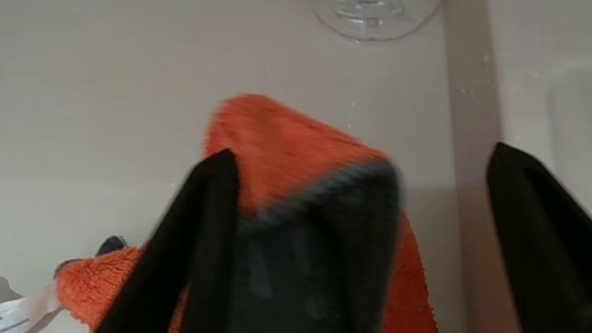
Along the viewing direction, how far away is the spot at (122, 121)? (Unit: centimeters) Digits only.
26.9
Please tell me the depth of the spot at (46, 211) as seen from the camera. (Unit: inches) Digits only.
9.8
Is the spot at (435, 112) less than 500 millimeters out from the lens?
Yes
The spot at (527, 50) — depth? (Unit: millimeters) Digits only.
206
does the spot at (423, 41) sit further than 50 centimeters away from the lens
No
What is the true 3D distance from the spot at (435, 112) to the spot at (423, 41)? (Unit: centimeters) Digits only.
3.9
